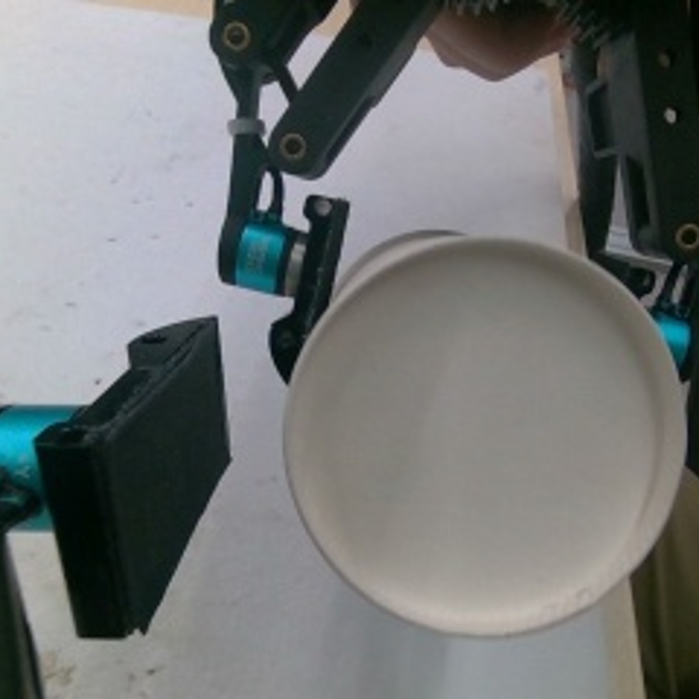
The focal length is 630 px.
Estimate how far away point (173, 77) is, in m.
0.391
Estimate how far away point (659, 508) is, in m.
0.077
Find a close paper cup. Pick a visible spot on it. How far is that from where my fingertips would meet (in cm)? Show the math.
Where the fingertips would meet: pixel (453, 391), depth ~ 11.4 cm
Close paper cup: pixel (487, 417), depth ~ 7.7 cm
Ahead = object depth - fingertip depth = 7.7 - 11.4 = -3.7 cm
Right of the fingertips ~ 0.1 cm
Down from the fingertips ~ 0.1 cm
Straight-line distance = sqrt(ahead**2 + right**2 + down**2) = sqrt((-3.7)**2 + 0.1**2 + 0.1**2) = 3.7 cm
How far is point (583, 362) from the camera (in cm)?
7.6
